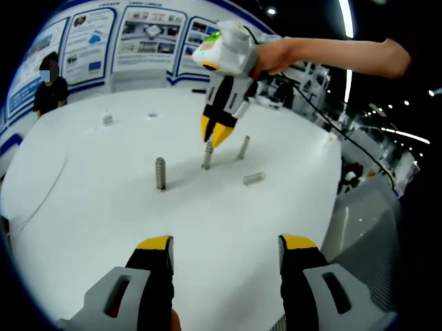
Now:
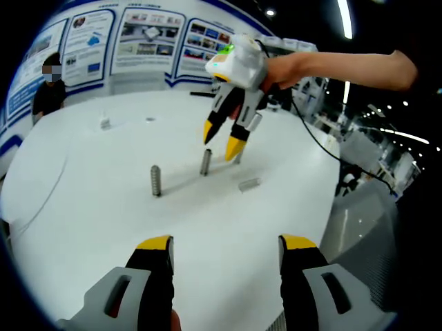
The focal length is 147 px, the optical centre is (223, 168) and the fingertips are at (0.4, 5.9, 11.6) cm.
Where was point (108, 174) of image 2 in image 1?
[110, 169]
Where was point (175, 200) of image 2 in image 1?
[178, 194]
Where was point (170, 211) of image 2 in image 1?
[173, 206]
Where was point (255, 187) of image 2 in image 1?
[259, 181]
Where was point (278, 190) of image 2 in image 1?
[281, 186]
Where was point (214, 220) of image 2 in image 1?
[218, 214]
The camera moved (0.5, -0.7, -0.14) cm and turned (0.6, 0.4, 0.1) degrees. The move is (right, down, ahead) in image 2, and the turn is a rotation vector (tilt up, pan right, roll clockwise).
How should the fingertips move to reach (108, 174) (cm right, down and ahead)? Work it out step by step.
Match in image 1: (110, 169)
Lens distortion: too large to triangulate
Estimated depth ≈ 21.9 cm
Right of the camera ≈ -22.3 cm
Down from the camera ≈ 1.1 cm
From the fingertips = (right, down, depth) - fingertips = (-22.3, 1.1, 21.9) - (0.4, 5.9, 11.6) = (-22.7, -4.8, 10.3) cm
Would closing now pinch that exact spot? no
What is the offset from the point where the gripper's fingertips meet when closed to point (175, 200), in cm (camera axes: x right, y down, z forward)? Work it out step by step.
Match in image 1: (178, 194)
Lens distortion: small
With the camera's turn undone = (178, 194) rotated by (-0.6, -0.4, -0.1) degrees = (177, 196)
Shift in y = 196 - 200 = -4 px, too small to triangulate
Estimated depth ≈ 22.6 cm
Right of the camera ≈ -7.9 cm
Down from the camera ≈ 5.1 cm
From the fingertips = (right, down, depth) - fingertips = (-7.9, 5.1, 22.6) - (0.4, 5.9, 11.6) = (-8.3, -0.8, 11.0) cm
Would closing now pinch that exact spot? no
